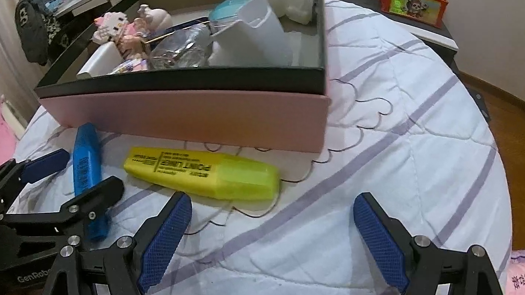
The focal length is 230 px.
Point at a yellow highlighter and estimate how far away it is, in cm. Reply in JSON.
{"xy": [201, 173], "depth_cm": 11.6}
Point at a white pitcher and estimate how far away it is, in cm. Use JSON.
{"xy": [252, 37], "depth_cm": 12.5}
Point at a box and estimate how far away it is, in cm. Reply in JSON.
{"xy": [186, 118], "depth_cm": 12.5}
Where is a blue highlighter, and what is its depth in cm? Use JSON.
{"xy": [86, 158], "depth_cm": 12.7}
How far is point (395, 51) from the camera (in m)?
0.180
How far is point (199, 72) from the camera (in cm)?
9.8
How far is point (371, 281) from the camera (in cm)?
8.4
